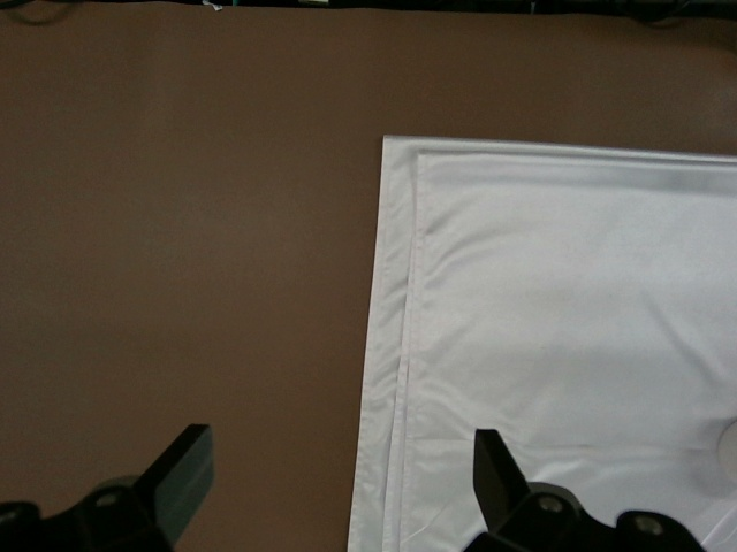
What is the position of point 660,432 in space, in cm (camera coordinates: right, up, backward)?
(35.0, -18.5, -53.7)

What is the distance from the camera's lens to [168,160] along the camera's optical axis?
0.56 m

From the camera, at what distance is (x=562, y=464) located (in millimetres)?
545

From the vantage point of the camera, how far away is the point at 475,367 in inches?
21.49

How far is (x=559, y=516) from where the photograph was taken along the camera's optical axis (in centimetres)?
9.9

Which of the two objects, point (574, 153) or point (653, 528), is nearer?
point (653, 528)

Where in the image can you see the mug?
(728,443)

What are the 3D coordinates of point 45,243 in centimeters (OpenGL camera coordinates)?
(-42.2, 4.9, -57.2)

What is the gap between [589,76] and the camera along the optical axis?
524 millimetres

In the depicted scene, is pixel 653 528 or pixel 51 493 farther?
pixel 51 493

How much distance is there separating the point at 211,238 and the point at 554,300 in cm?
43.0

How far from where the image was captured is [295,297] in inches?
21.93

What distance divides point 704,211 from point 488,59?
31.2 centimetres

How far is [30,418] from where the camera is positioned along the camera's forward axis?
58.4 centimetres

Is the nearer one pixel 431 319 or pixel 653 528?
pixel 653 528

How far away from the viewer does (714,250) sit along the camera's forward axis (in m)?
0.52

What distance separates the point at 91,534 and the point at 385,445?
0.49 m

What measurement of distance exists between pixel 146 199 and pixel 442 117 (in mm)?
383
